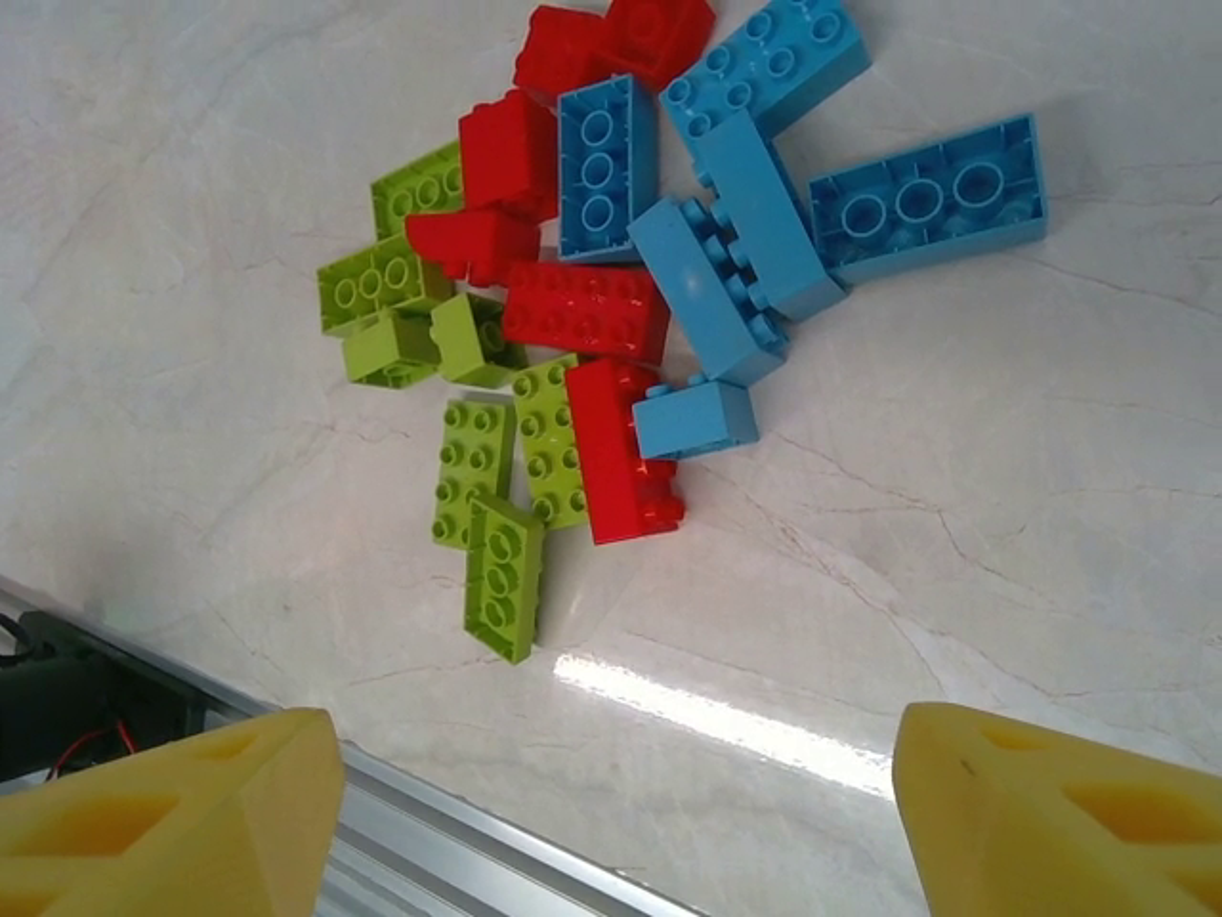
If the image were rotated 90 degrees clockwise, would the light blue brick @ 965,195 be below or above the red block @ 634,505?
below
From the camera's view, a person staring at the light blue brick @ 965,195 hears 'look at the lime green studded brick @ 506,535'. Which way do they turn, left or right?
left
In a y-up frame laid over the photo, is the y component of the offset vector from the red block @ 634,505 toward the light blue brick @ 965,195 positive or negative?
positive
